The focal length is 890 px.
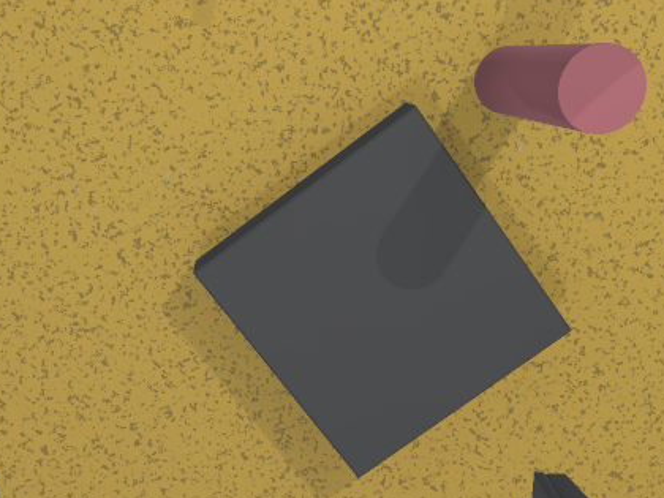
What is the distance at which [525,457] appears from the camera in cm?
35.4

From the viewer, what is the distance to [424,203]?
0.306 meters

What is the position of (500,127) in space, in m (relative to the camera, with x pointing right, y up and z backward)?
(0.060, 0.043, -0.325)

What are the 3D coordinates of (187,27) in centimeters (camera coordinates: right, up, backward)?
(-5.0, 7.6, -30.6)

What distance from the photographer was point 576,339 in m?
0.345

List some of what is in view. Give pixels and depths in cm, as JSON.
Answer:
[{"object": "box", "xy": [381, 291], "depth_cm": 31.2}, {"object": "cylinder", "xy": [563, 84], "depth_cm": 23.9}]

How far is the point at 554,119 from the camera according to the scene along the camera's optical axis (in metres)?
0.252

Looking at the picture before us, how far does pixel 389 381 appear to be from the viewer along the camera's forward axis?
0.319 m

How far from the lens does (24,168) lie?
31.0cm

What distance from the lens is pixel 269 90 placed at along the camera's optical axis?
0.313m

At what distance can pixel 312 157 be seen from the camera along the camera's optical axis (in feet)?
1.049
